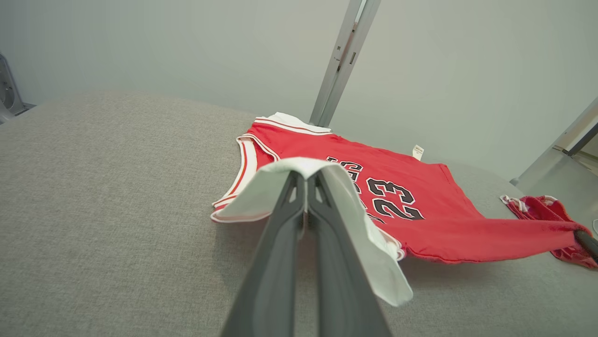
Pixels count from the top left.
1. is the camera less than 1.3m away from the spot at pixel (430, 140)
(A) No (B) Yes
(B)
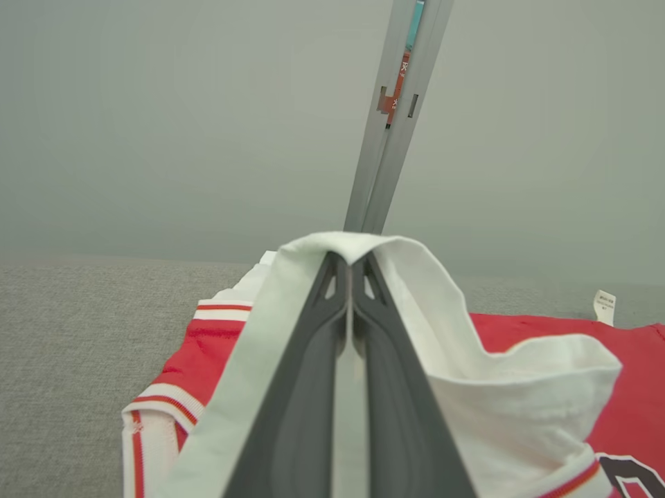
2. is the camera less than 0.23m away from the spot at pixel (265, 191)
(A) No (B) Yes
(A)
